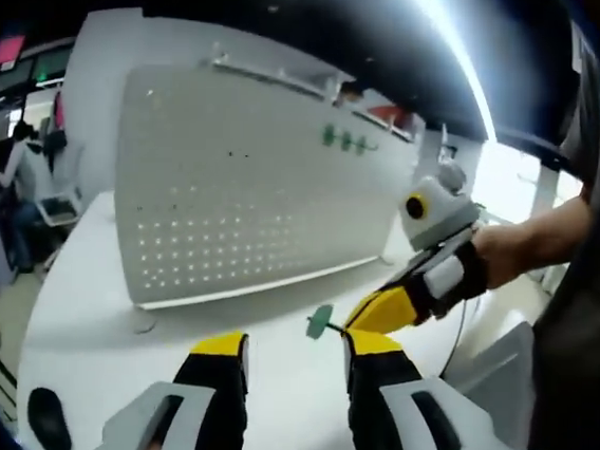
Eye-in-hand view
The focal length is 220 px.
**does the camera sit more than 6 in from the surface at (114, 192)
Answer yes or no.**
Yes

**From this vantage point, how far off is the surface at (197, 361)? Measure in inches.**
2.9 in

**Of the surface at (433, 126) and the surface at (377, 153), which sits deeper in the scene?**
The surface at (433, 126)

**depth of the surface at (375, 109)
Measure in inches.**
146.0 in

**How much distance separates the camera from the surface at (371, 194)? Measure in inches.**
21.5 in

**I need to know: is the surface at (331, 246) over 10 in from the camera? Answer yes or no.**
Yes

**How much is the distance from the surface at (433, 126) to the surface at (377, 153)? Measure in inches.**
205.1 in

